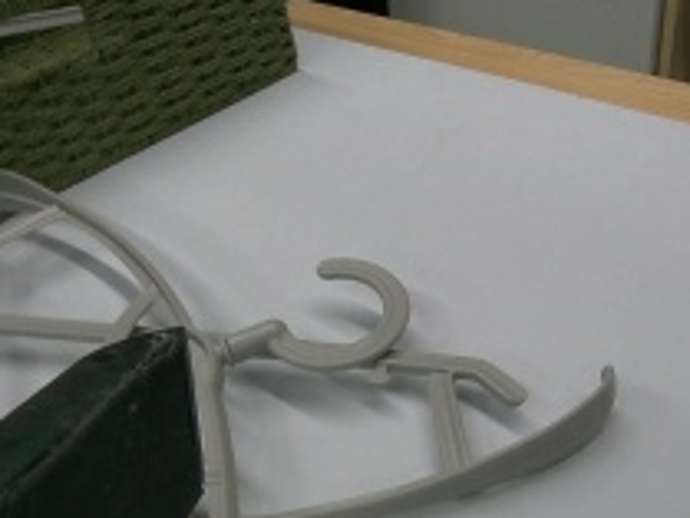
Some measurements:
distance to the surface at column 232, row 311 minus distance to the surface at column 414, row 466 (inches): 3.7
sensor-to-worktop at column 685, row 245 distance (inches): 13.5
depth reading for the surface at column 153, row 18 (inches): 19.4
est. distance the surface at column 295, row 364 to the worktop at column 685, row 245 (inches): 8.0
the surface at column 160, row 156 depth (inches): 20.0
